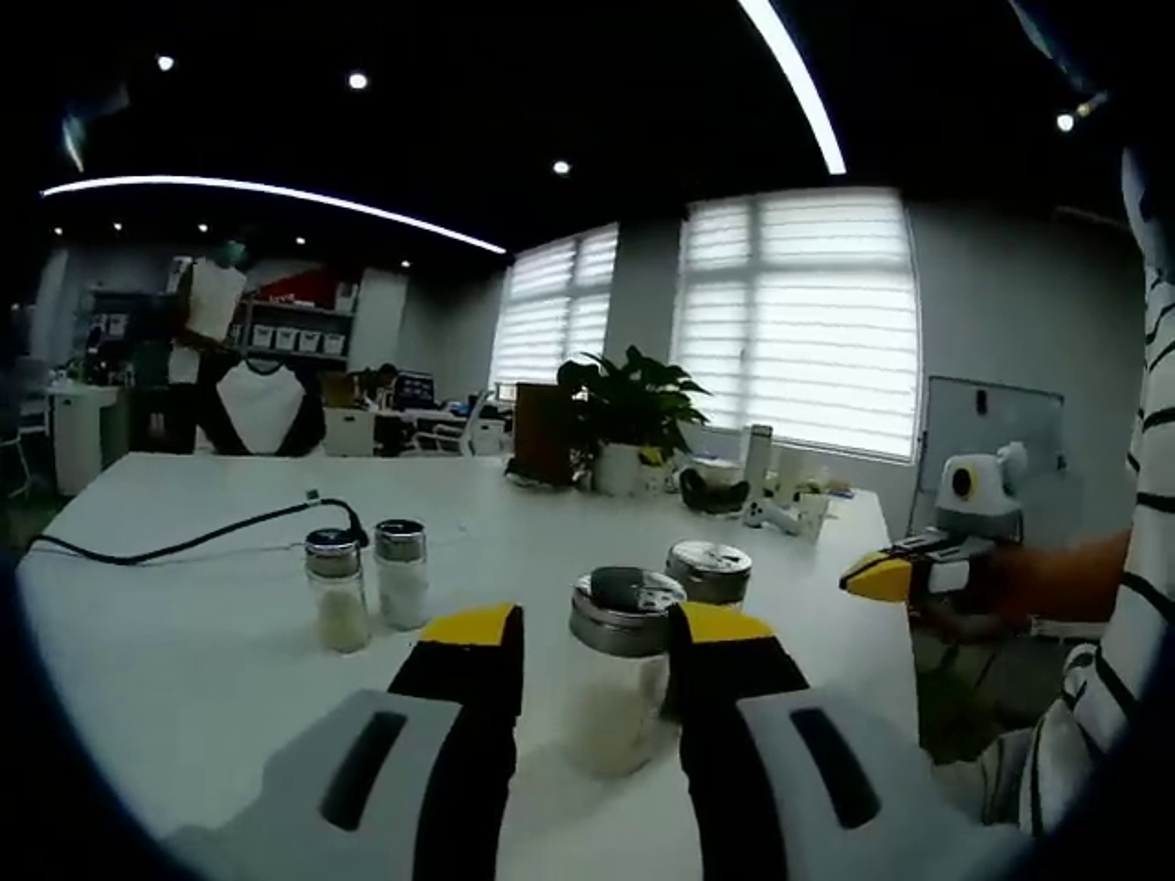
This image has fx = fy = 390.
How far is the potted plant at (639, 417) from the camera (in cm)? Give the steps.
Actual size ≈ 30.5 cm
Opposite edges: (569, 432), (693, 406)
Apparent size = √((693 − 569)² + (432 − 406)²) = 127 px
Depth = focal length × actual size / apparent size = 390 × 30.5 / 127 = 93.7 cm
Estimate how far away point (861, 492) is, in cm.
141.8
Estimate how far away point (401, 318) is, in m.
4.582
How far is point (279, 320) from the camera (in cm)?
322.8
